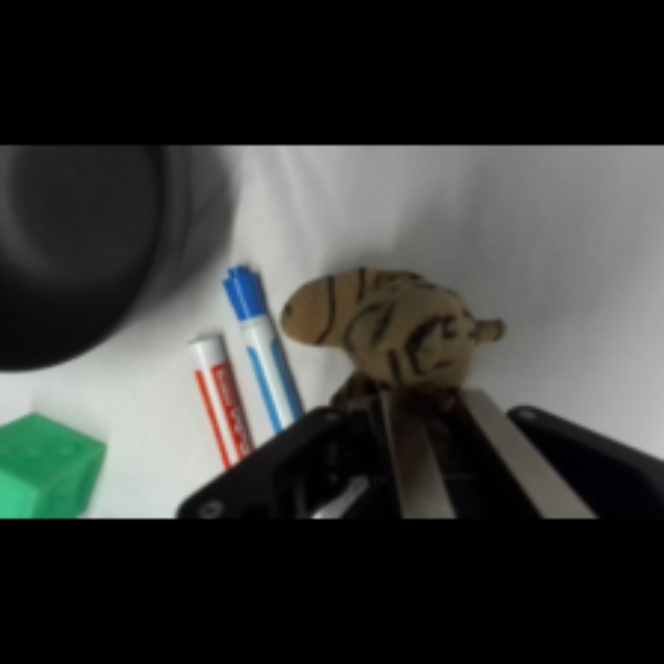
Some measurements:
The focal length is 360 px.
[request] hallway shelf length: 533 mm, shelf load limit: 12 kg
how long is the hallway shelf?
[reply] 533 mm
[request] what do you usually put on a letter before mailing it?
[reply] a postage stamp
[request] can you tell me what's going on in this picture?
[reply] a robot gripper is at a striped plush toy on a white surface, with a few other objects lying nearby.
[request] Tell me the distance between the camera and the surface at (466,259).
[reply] Along the camera's viewing axis, the surface at (466,259) is 19.0 centimetres out.
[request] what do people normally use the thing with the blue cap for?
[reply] it's a marker, so it's used for writing or drawing.
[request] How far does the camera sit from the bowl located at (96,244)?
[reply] From where the picture was taken, the bowl located at (96,244) is about 20.5 centimetres away.
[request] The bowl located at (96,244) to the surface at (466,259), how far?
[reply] The straight-line distance between the bowl located at (96,244) and the surface at (466,259) is 20.7 centimetres.
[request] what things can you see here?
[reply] striped plush toy, two markers, green block, dark round dish or pan, gripper
